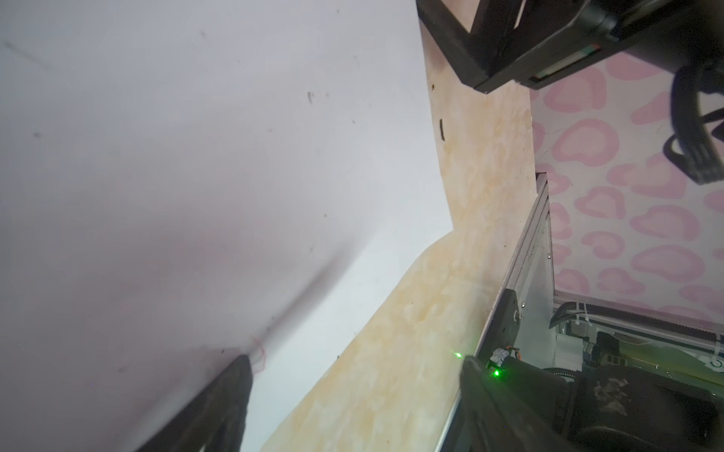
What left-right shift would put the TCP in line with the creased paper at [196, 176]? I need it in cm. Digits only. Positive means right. -4.4
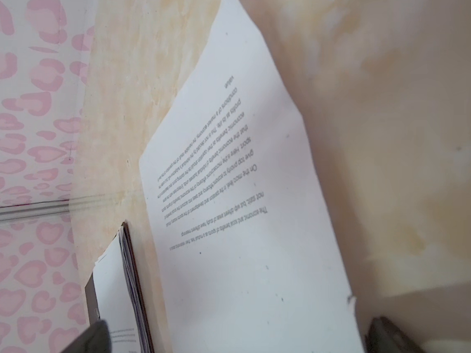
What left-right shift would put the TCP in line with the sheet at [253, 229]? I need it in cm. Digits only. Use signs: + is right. 0.9
